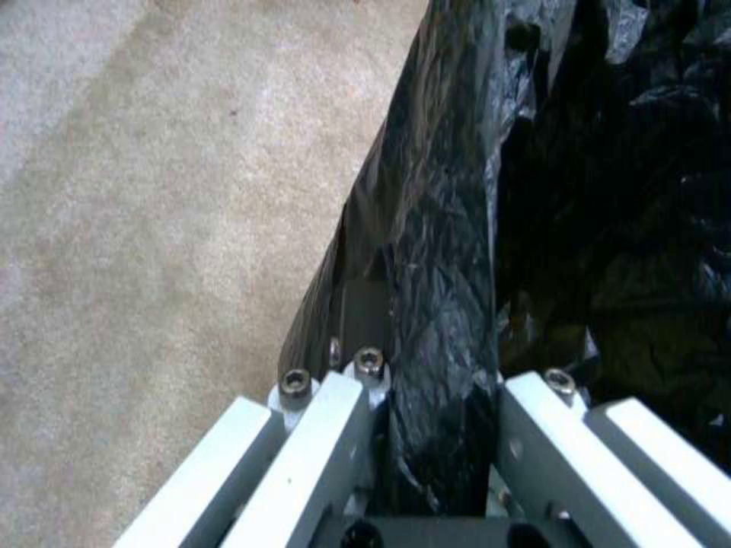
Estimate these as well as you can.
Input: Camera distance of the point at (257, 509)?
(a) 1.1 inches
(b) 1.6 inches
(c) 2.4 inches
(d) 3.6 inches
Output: (c) 2.4 inches
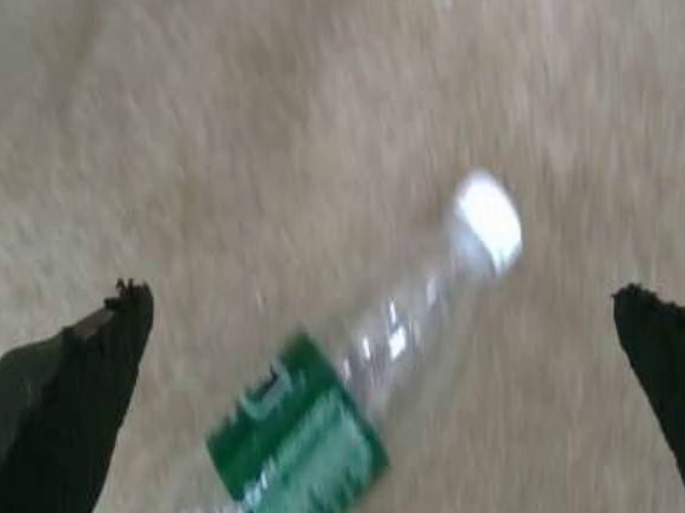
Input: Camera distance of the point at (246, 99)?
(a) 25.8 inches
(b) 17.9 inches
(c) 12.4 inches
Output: (c) 12.4 inches
